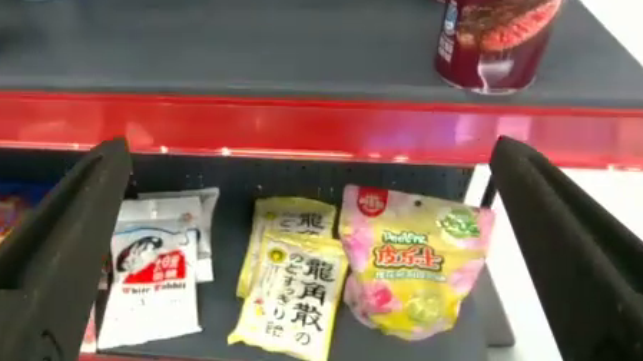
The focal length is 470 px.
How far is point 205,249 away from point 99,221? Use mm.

Straight line: 624 millimetres.

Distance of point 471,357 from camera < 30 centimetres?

No.

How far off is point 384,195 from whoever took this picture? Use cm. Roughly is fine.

I'd say 57 centimetres.

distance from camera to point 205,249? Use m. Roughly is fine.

0.70 metres, roughly.

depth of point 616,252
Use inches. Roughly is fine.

Estimated at 4 inches.

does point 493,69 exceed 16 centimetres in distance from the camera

Yes.

